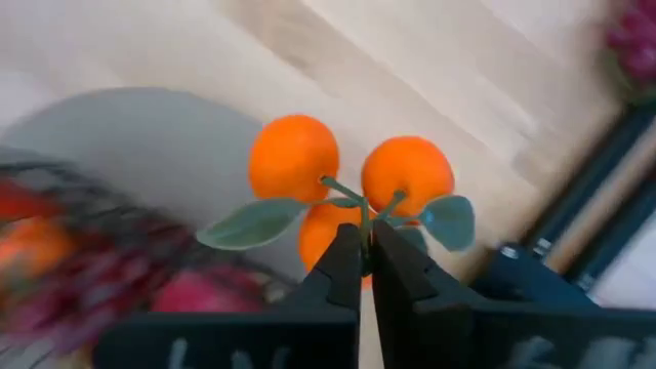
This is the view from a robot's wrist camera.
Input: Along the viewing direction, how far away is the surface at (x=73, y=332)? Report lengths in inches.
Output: Its depth is about 8.8 inches.
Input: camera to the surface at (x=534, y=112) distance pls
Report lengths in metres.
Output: It's 0.286 metres away.
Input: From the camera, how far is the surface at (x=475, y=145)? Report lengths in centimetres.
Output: Roughly 28.9 centimetres.
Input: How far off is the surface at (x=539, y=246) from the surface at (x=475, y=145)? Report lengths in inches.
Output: ~4.1 inches
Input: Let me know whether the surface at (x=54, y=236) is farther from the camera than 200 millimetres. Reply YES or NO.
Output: YES
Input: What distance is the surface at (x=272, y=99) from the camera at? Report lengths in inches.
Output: Roughly 11.3 inches from the viewpoint.
